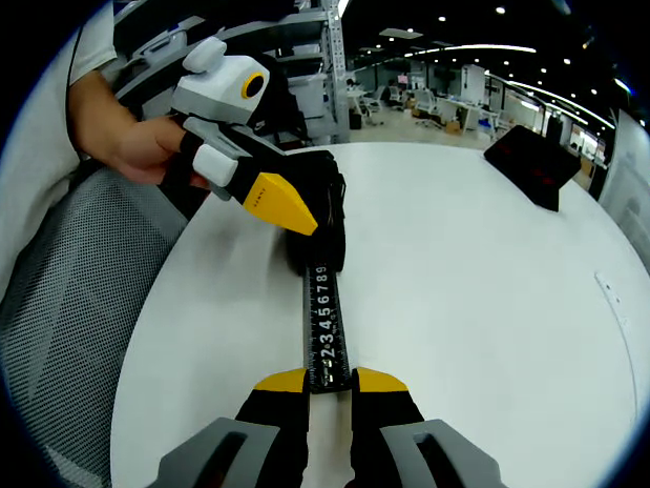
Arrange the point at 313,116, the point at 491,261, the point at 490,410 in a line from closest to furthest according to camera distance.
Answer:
the point at 490,410
the point at 491,261
the point at 313,116

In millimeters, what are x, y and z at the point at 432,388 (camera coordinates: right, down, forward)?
(67, 90, 106)

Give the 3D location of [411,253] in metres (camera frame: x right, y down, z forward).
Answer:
(0.080, 0.009, 0.196)

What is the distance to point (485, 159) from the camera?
39.4cm

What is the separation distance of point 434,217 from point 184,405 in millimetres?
300

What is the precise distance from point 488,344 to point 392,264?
10.9 cm

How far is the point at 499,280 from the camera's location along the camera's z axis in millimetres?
157

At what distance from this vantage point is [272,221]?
141mm

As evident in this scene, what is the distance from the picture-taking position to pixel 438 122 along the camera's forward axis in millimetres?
3491

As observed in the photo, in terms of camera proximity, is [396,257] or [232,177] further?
[396,257]

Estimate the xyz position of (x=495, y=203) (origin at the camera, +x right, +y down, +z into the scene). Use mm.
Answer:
(245, -63, 250)

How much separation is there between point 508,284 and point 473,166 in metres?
0.308

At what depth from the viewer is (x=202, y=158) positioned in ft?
0.411

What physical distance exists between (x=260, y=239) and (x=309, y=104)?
1.026 metres

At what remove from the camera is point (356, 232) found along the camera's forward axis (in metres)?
0.229

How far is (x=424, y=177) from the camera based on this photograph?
31.6 cm

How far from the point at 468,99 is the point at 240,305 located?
5.932 metres

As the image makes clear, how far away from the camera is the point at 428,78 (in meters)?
3.871

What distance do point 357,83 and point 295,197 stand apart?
5.776 m

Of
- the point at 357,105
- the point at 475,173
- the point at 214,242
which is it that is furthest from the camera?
the point at 357,105

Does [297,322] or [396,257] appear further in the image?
[396,257]

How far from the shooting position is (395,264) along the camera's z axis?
0.622 ft

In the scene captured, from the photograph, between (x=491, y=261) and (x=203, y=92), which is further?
(x=491, y=261)
